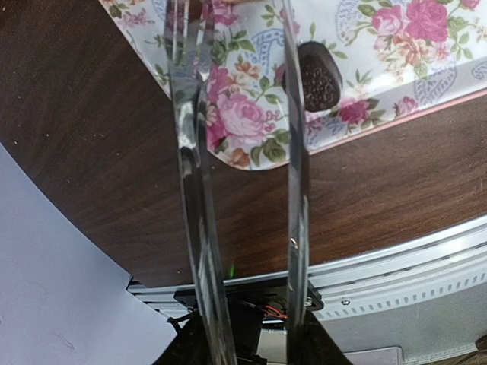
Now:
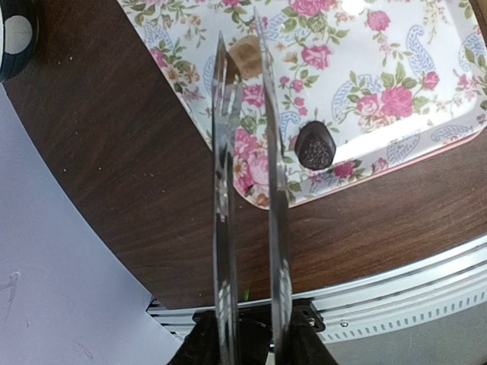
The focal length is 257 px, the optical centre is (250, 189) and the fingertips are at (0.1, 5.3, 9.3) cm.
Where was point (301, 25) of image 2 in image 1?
out of view
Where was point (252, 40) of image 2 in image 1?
out of view
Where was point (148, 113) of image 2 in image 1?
[89, 56]
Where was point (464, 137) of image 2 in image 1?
out of view
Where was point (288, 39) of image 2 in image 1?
out of view
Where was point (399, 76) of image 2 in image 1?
out of view
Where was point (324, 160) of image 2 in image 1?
[328, 96]
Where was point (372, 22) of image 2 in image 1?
out of view
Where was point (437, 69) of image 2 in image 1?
out of view
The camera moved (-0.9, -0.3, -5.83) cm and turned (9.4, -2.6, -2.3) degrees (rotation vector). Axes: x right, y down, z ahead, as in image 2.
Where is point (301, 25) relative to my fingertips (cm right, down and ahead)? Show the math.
In image 1: out of view, so can't triangulate
Depth by eye ~ 14.3 cm
Right of the camera ~ 3.4 cm
Down from the camera ~ -10.8 cm
From the fingertips = (right, down, depth) - fingertips = (3.4, -10.8, 14.3) - (0.1, 5.3, 9.3) = (3.3, -16.1, 5.0) cm
Would the fingertips close on that exact spot? no
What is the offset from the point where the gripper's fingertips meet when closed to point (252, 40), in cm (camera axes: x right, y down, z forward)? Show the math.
In image 1: out of view, so can't triangulate
Depth by eye ~ 15.4 cm
Right of the camera ~ 0.1 cm
Down from the camera ~ -10.1 cm
From the fingertips = (right, down, depth) - fingertips = (0.1, -10.1, 15.4) - (0.1, 5.3, 9.3) = (0.0, -15.4, 6.1) cm
Would the fingertips close on that exact spot? no
